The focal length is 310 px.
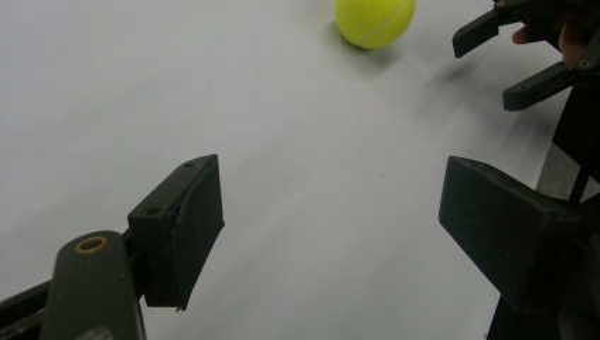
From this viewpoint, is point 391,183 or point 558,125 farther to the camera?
point 558,125

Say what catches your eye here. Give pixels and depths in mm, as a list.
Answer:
- ball [375, 21]: 240 mm

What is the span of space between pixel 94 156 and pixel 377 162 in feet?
0.602

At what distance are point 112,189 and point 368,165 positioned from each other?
0.541 feet

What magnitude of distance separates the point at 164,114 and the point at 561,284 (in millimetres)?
204

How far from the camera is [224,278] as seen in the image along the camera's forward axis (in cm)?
16.4

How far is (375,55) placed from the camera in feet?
0.937

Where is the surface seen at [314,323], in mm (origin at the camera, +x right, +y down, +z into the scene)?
(8, 84, 167)

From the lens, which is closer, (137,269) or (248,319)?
(137,269)

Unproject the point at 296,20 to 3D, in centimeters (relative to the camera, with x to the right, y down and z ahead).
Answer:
(-0.3, -13.4, 27.5)

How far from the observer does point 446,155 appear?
10.06 inches

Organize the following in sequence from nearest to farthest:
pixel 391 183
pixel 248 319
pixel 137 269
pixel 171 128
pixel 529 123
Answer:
pixel 137 269 → pixel 248 319 → pixel 171 128 → pixel 391 183 → pixel 529 123

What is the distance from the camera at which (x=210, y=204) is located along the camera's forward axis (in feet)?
0.297

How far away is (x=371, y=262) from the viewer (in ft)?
0.633

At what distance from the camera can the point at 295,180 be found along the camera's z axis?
203mm

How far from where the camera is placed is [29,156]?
163mm

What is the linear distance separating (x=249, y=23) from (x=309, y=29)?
0.177 ft

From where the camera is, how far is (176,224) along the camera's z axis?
7.0 centimetres
